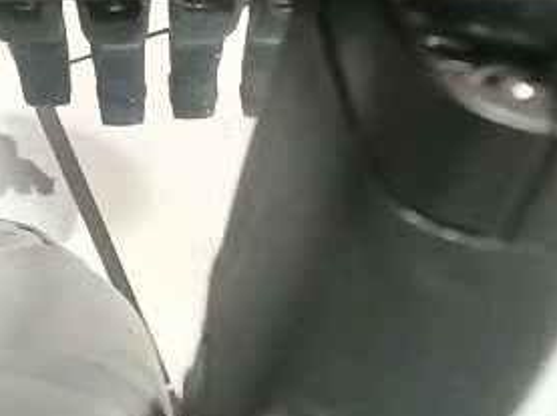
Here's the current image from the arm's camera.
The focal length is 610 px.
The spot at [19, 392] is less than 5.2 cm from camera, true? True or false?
false
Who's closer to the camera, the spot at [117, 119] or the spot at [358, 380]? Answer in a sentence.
Pretty sure it's the spot at [358, 380].
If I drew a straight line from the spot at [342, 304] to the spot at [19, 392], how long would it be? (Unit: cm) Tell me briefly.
approx 5.4 cm
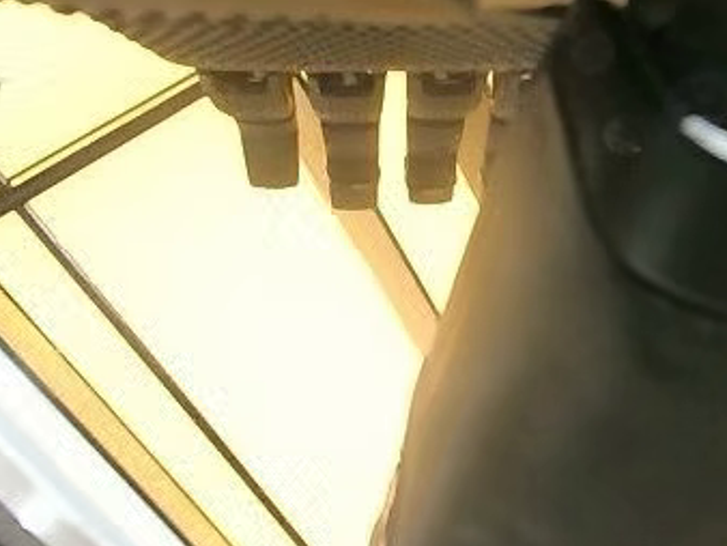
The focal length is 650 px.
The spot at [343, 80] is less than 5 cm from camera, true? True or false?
false
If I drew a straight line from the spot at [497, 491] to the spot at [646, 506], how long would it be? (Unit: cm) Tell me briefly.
approx 1.4 cm
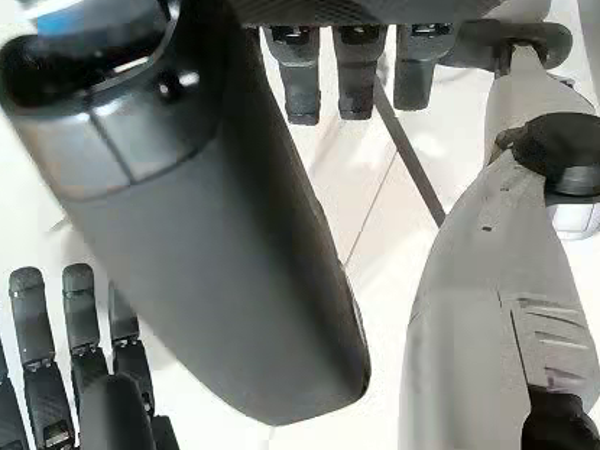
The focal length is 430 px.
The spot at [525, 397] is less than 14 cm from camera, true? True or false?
false
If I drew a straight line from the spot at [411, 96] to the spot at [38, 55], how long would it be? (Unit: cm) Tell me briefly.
approx 14.8 cm
